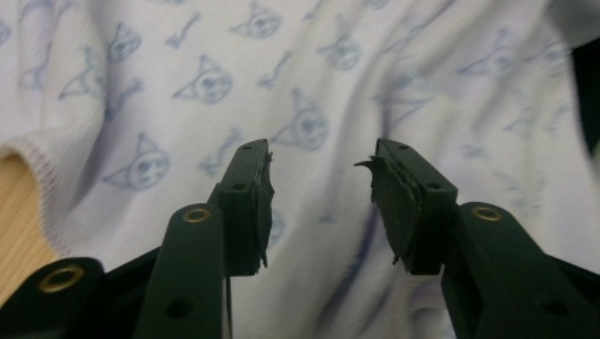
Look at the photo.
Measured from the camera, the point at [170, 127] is 15.5 centimeters away.
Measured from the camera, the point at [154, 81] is 16.3 centimeters away.
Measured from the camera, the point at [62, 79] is 13.7 centimeters away.
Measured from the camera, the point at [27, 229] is 13.1 centimeters away.
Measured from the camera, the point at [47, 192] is 11.6 centimeters away.
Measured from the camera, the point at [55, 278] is 5.9 centimeters away.
